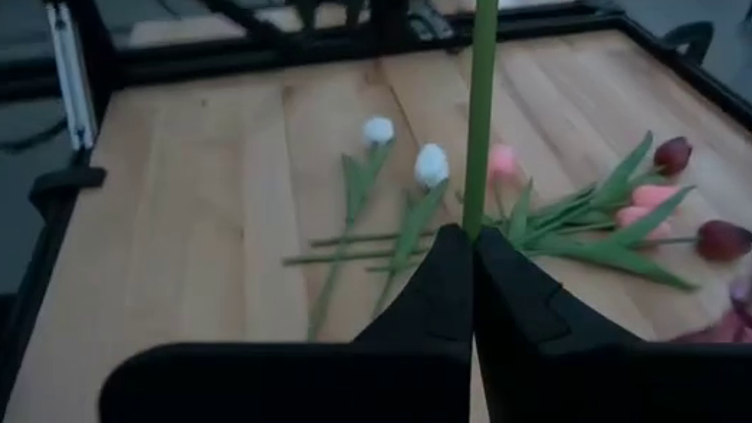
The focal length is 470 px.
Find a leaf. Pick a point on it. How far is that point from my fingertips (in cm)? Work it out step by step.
Where the fingertips would meet: at (472, 245), depth ≈ 10.9 cm
Leaf: at (618, 258), depth ≈ 39.3 cm
Ahead = object depth − fingertip depth = 39.3 − 10.9 = 28.4 cm
Right of the fingertips ≈ 15.1 cm
Down from the fingertips ≈ 5.9 cm
Straight-line distance = √(ahead² + right² + down²) = √(28.4² + 15.1² + 5.9²) = 32.7 cm
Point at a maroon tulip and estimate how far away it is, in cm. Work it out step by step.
Location: (725, 240)
Edge pixels: (726, 222), (726, 261)
Size in pixels = 261 − 222 = 39 px
True size ≈ 3.4 cm
Distance = focal length × true size / size in pixels = 470 × 3.4 / 39 = 41.0 cm
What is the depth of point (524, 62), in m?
0.65
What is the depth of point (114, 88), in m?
0.56
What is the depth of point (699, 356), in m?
0.04
